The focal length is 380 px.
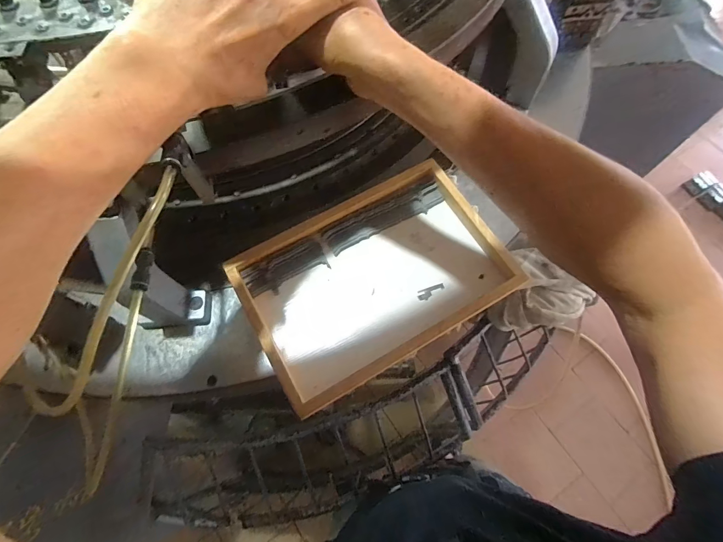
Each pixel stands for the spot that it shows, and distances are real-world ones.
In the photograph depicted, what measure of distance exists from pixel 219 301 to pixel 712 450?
45.1 cm

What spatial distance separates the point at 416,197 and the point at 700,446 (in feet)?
1.17

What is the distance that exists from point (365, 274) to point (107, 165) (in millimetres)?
303

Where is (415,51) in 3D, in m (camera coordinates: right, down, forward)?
(0.038, -0.155, 0.265)

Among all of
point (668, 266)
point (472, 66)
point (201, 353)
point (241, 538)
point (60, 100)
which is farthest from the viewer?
point (241, 538)

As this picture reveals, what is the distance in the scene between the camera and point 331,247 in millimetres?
472

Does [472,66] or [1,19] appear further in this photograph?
[472,66]

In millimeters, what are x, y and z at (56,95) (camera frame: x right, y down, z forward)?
(-158, -90, 194)

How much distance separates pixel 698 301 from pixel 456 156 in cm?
18.6

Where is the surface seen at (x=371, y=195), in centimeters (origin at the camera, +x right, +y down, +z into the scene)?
(1.3, -9.6, 47.9)

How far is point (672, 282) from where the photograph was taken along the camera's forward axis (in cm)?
24.6

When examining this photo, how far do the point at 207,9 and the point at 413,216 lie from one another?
0.31 m

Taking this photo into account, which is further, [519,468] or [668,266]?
[519,468]

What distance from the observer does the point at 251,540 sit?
4.787 feet

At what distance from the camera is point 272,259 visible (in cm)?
45.9

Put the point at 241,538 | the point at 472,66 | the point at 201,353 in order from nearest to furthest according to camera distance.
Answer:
the point at 201,353 < the point at 472,66 < the point at 241,538

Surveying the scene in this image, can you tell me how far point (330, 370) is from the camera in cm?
42.0

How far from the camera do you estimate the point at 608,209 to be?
0.816ft

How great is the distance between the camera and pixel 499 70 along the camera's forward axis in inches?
24.08

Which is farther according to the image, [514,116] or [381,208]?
[381,208]

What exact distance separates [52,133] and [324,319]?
31.2cm

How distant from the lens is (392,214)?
487 mm

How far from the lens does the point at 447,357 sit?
0.64 meters
